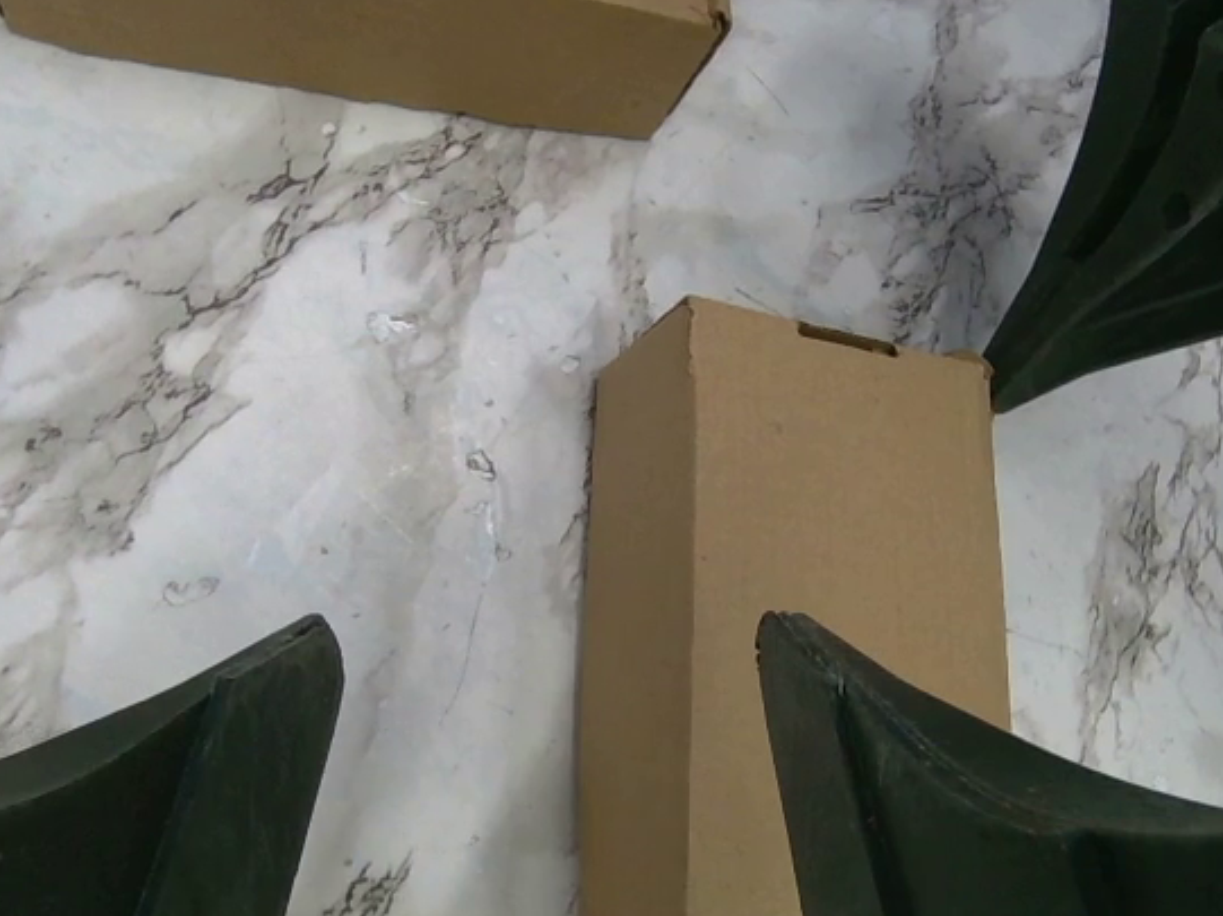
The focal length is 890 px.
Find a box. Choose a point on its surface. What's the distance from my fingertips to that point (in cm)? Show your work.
Where the fingertips would meet: at (548, 633), depth ≈ 14.9 cm
Box: at (570, 48), depth ≈ 24.1 cm
Forward = object depth - fingertip depth = 24.1 - 14.9 = 9.2 cm
Right of the fingertips ≈ 0.2 cm
Down from the fingertips ≈ -14.8 cm
Straight-line distance = √(forward² + right² + down²) = √(9.2² + 0.2² + (-14.8)²) = 17.4 cm
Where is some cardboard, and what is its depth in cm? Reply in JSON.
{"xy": [792, 467], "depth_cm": 21.0}
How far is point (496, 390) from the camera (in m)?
0.247
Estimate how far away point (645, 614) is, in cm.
21.0
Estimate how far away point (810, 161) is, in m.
0.308
